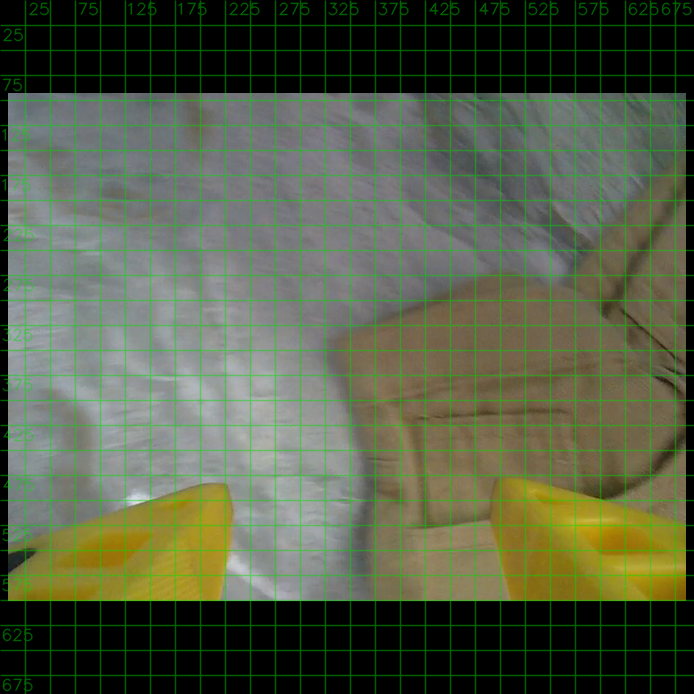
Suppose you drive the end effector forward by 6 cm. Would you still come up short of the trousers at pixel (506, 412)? yes
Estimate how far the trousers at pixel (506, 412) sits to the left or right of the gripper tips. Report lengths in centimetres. 6 cm right
